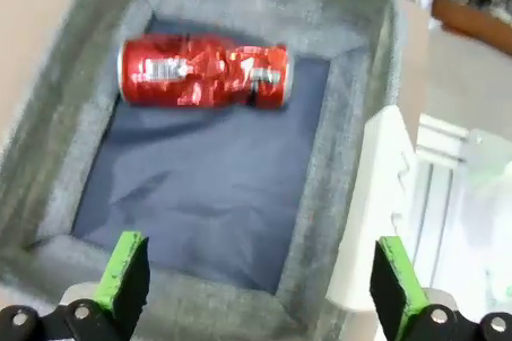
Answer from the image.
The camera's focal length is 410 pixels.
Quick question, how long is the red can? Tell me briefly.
close to 12.9 cm
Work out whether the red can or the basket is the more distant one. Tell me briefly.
The red can is deeper.
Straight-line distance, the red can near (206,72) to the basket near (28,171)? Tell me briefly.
It comes to 14.5 cm.
